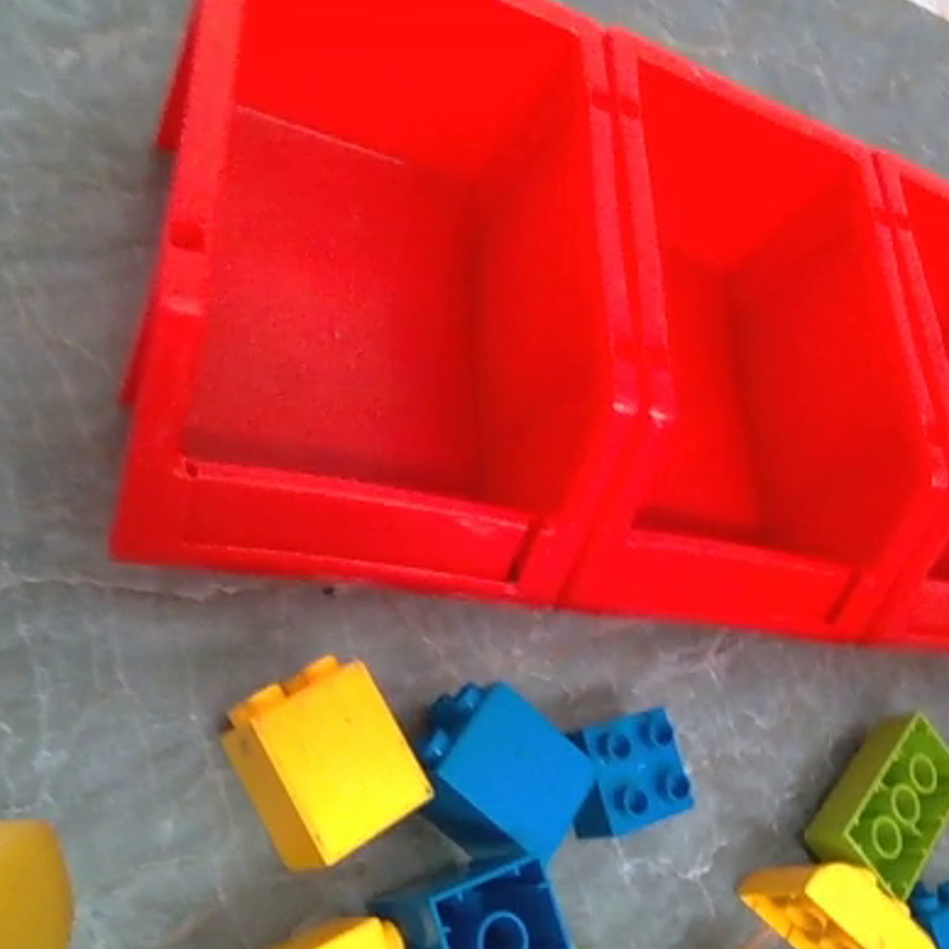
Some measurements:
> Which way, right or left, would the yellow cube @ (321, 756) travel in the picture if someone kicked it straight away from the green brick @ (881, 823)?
Left
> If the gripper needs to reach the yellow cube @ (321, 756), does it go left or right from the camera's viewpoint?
Left
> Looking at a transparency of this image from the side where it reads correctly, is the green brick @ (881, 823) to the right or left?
Right
